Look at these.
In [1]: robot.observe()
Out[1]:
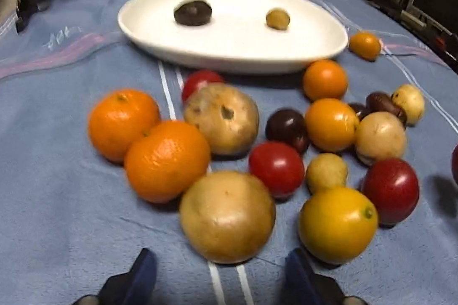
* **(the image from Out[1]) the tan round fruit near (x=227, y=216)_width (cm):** 4.2
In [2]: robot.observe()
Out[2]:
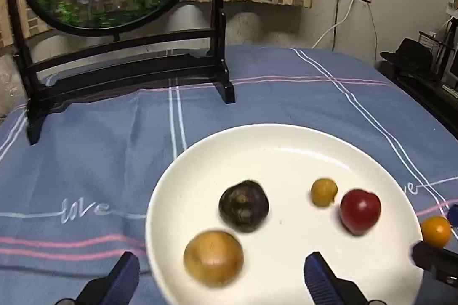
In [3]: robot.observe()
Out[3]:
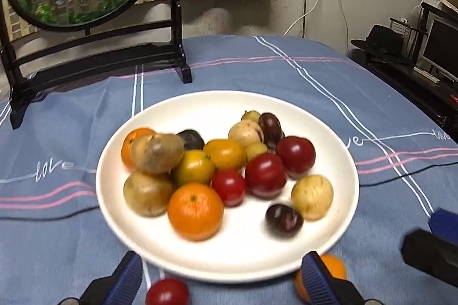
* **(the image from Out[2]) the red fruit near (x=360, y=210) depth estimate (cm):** 20.5
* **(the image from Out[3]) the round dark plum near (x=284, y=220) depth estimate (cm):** 19.4
